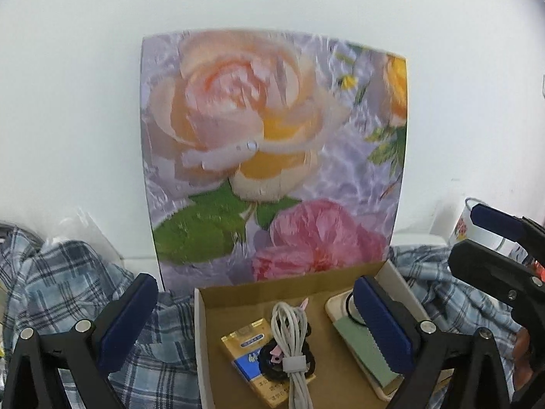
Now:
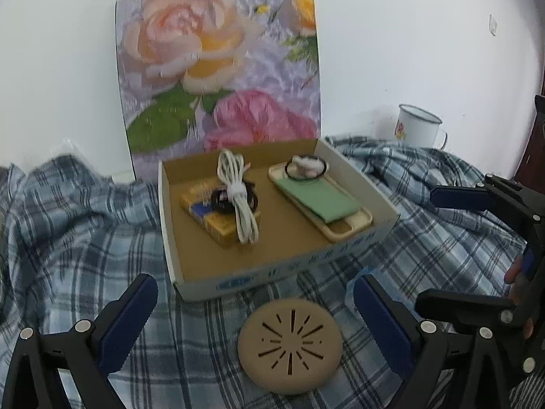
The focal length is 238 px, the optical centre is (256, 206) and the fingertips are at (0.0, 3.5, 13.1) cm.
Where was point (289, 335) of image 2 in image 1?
out of view
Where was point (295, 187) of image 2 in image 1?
[354, 333]
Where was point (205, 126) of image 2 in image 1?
[257, 242]
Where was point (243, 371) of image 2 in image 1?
out of view
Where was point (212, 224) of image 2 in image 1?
[260, 390]
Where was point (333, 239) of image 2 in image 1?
[386, 400]
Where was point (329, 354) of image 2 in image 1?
out of view
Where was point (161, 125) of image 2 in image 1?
[199, 234]
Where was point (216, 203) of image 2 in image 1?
[266, 364]
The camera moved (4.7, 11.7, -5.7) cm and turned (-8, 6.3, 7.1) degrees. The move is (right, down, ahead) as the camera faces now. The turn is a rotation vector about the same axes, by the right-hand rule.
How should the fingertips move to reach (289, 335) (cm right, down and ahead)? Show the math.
Match in image 1: out of view, so can't triangulate
Estimated depth ≈ 16.2 cm
Right of the camera ≈ 2.6 cm
Down from the camera ≈ 9.8 cm
Offset = (right, down, depth) - fingertips = (2.6, 9.8, 16.2) - (0.0, 3.5, 13.1) = (2.6, 6.3, 3.1) cm
Between the fingers? no
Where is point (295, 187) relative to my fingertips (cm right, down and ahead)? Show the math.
Match in image 1: (354, 333)
Lens distortion: too large to triangulate
Estimated depth ≈ 29.2 cm
Right of the camera = (x - centre x) · depth / focal length = (295 - 256) · 29.2 / 238 = 4.8 cm
Down from the camera = (y - centre y) · depth / focal length = (187 - 206) · 29.2 / 238 = -2.3 cm
Offset = (right, down, depth) - fingertips = (4.8, -2.3, 29.2) - (0.0, 3.5, 13.1) = (4.8, -5.8, 16.1) cm
Between the fingers? no
